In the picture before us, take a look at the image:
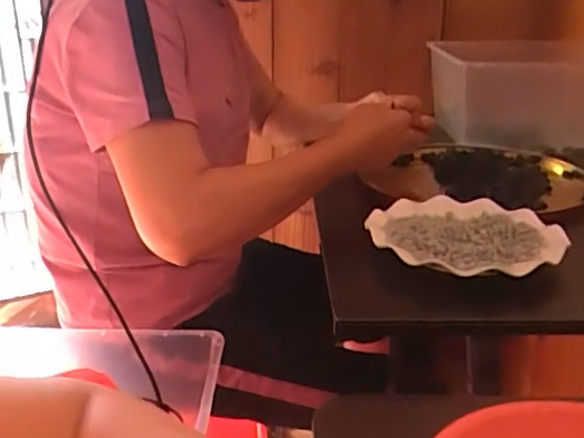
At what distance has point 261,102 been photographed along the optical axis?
106.8cm

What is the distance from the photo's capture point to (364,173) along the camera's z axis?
843 millimetres

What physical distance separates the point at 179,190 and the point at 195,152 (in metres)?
0.043

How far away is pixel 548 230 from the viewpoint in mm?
628

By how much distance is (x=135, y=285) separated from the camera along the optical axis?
2.726 ft

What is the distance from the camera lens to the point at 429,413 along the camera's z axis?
418 mm

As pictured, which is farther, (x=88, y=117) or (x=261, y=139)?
(x=261, y=139)

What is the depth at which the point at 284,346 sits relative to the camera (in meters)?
1.011

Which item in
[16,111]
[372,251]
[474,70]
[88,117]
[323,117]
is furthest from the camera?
[16,111]

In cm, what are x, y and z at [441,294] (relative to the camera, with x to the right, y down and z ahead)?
(14.0, 7.1, 59.7)

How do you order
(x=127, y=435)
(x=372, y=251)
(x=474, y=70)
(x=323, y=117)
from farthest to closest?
1. (x=323, y=117)
2. (x=474, y=70)
3. (x=372, y=251)
4. (x=127, y=435)

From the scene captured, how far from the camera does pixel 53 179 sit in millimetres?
788

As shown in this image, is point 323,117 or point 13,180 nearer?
point 323,117

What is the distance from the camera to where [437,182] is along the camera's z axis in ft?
2.891

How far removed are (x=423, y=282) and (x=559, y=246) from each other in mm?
130

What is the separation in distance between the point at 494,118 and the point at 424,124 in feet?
0.910

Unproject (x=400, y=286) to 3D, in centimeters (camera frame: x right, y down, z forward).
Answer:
(10.3, 6.4, 60.3)

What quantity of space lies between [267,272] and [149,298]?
12.18 inches

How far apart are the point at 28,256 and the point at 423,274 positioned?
54.62 inches

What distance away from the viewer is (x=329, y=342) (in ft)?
3.355

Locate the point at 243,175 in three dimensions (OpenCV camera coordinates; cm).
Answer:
(-5.1, -4.5, 66.0)

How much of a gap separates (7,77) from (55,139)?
0.895 m
